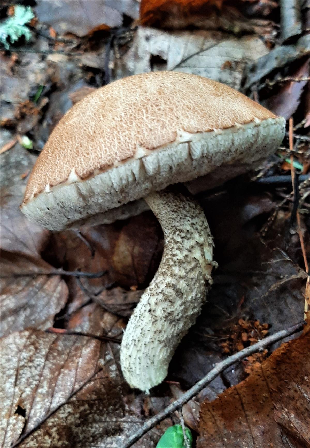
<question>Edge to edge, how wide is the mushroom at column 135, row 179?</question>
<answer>106 mm</answer>
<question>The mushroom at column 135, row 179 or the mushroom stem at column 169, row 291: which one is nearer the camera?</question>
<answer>The mushroom</answer>
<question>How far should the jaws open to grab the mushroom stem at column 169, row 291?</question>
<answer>22 mm</answer>
